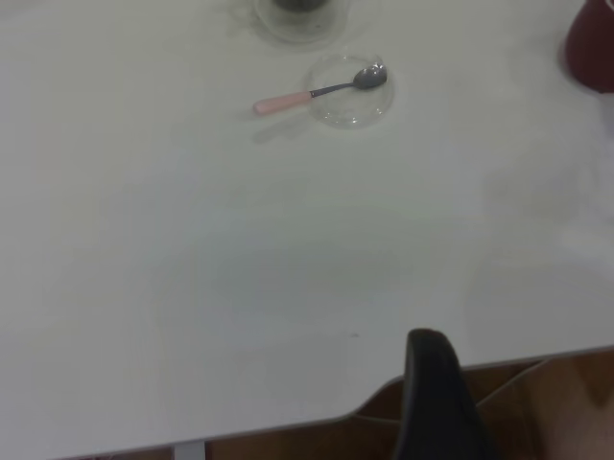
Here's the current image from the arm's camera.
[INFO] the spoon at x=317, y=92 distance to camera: 575 mm
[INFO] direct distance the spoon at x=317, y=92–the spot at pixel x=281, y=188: 111 mm
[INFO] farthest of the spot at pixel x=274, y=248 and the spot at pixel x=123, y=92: the spot at pixel x=123, y=92
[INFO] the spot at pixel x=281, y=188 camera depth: 534 mm
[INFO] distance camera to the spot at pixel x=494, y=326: 475 mm
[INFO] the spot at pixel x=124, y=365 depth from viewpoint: 468 mm
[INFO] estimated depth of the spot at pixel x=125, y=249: 511 mm
